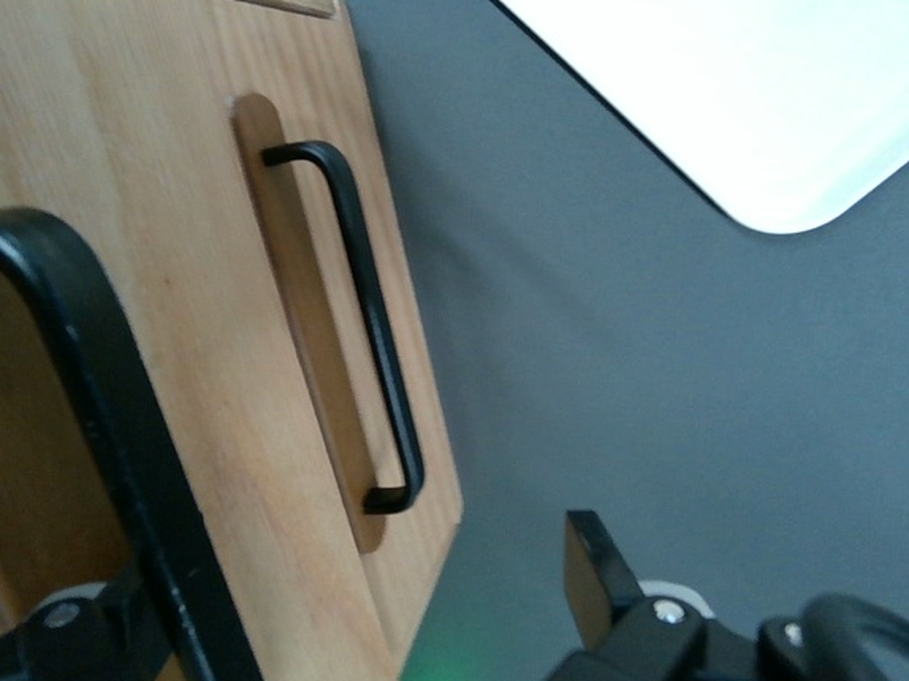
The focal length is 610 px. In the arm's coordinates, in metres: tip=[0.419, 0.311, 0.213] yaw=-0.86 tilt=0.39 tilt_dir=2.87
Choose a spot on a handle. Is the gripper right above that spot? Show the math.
Handle: pixel (27, 244)
Where the gripper would land: (529, 274)
Error right in the image ≈ -0.047 m
Error up in the image ≈ 0.079 m
Image right, in the arm's axes = (cos(yaw), sin(yaw)) = (cos(-0.86), sin(-0.86)) = (0.652, -0.758)
Image up, in the arm's axes = (-sin(yaw), cos(yaw)) = (0.758, 0.652)
Move = error right · image right + error up · image up = -0.047 · (0.652, -0.758) + 0.079 · (0.758, 0.652) = (0.029, 0.087) m
Target = tip + move = (0.419, 0.311) + (0.029, 0.087) = (0.448, 0.398) m
Length of the move = √(0.029² + 0.087²) = 0.092 m
Lined up (within 0.02 m)? 0.092 ≥ 0.02, so no
